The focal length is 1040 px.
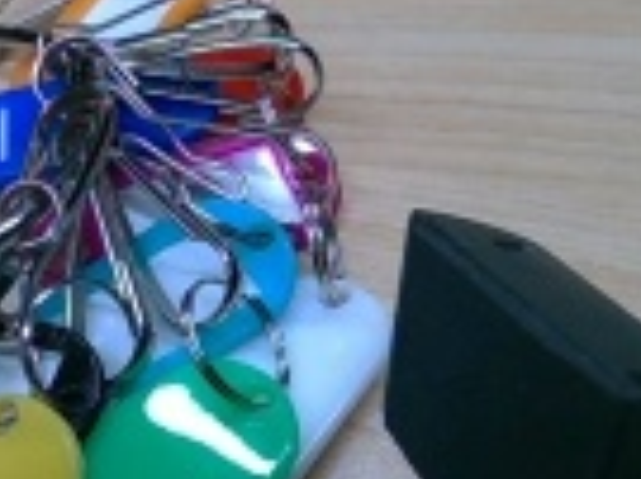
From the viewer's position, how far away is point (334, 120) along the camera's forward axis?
6.82 inches

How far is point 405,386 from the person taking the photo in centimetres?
10.3

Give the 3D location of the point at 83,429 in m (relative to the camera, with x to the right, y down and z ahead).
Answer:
(-0.029, 0.023, 0.123)

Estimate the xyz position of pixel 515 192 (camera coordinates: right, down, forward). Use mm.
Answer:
(27, -7, 165)

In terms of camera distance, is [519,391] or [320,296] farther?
[320,296]

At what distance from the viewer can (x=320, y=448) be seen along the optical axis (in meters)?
0.129

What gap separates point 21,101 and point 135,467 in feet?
0.238

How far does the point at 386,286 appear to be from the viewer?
0.497 ft

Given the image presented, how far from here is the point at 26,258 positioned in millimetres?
131

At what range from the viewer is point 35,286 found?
0.430 feet

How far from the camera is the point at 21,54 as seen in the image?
0.183m

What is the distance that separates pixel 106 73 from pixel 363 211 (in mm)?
44

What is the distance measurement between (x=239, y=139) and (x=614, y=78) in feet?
0.208

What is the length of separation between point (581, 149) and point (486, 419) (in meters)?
0.089

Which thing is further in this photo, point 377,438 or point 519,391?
point 377,438

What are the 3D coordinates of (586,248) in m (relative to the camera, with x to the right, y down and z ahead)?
(0.035, 0.001, 0.158)

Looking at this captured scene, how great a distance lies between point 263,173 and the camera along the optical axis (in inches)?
5.96

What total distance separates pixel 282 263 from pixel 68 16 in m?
0.071

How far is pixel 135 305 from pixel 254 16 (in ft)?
0.177

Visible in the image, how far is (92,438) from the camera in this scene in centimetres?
12.2
